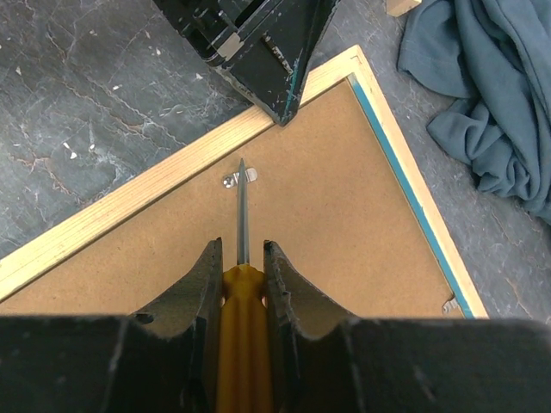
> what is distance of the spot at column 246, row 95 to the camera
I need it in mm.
175
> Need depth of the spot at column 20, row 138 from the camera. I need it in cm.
17.3
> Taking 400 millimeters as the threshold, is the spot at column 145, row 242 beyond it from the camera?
No
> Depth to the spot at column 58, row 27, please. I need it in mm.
182
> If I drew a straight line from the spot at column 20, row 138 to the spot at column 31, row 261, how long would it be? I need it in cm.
6.1
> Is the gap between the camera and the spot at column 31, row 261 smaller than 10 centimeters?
No
